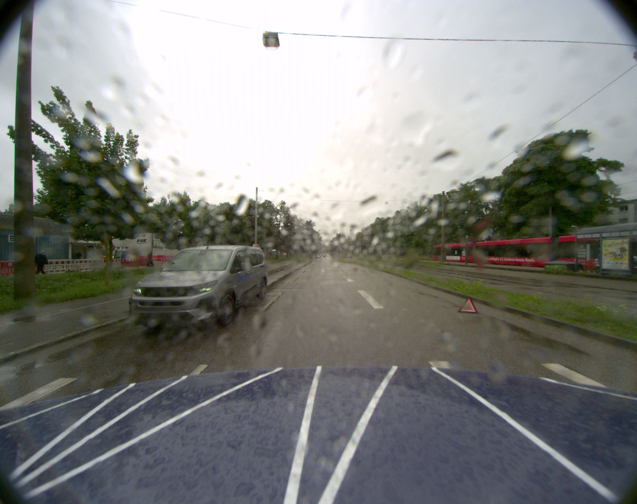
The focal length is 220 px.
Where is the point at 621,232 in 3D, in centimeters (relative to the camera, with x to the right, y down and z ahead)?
(1695, -124, 1258)

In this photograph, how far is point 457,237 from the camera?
46.4 metres

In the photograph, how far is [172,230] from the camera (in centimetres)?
2511

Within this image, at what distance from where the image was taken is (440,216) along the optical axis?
185ft

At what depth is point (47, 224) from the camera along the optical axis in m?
28.0

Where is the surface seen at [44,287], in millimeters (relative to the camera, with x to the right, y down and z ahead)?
(-10886, 1297, 8841)

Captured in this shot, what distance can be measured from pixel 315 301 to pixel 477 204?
53620 millimetres

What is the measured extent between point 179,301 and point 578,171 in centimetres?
4696

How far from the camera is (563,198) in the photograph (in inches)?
1235

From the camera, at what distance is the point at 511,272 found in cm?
1864

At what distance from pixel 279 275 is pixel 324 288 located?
839 centimetres

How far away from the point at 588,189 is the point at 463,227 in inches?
661

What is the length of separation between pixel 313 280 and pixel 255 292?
6.87 meters

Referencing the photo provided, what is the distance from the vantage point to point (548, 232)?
3178cm

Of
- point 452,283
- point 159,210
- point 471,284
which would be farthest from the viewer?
point 159,210

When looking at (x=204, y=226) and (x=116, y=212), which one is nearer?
(x=116, y=212)

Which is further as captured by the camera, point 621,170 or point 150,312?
point 621,170

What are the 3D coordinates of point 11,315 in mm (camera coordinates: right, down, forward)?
(-8322, 1642, 6042)

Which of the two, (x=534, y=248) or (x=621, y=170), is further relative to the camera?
(x=621, y=170)

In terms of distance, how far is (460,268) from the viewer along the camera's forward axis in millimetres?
24333

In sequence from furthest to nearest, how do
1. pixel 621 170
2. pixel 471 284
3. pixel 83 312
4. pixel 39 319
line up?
1. pixel 621 170
2. pixel 471 284
3. pixel 83 312
4. pixel 39 319

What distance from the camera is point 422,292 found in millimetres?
8998

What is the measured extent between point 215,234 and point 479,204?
51.9 metres
